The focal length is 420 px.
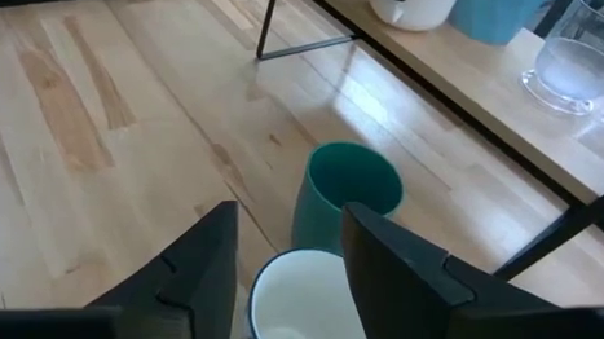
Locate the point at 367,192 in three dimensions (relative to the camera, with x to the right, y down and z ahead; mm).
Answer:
(56, 19, 375)

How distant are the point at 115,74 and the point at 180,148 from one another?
0.471 feet

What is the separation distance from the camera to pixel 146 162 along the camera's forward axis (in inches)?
16.45

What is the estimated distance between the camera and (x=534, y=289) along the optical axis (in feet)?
1.456

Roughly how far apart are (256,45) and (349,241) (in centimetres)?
54.9

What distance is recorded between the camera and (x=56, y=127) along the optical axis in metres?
0.415

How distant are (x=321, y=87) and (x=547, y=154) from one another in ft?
1.006

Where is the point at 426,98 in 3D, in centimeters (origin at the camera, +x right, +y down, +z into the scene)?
(17.9, -10.3, 62.8)

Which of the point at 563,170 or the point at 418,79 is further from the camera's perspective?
the point at 418,79

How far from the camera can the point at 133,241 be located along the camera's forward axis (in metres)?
0.357

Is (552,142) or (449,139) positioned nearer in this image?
(552,142)

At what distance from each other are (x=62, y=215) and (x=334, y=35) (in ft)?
1.630

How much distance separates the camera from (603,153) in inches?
14.26

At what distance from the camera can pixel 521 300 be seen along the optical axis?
6.7cm

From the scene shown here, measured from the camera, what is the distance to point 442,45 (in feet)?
1.394

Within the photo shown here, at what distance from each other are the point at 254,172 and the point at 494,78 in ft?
0.821

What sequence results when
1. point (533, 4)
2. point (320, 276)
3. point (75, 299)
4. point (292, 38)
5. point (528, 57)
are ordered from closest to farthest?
point (320, 276) → point (75, 299) → point (533, 4) → point (528, 57) → point (292, 38)

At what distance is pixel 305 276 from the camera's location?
26.5cm

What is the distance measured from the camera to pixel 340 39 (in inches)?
26.92

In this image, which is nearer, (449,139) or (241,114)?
(241,114)

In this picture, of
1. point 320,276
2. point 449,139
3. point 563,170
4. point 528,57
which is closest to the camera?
point 320,276

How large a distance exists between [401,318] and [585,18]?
388 mm

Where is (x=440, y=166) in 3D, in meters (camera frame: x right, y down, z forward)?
(0.168, -0.005, 0.535)
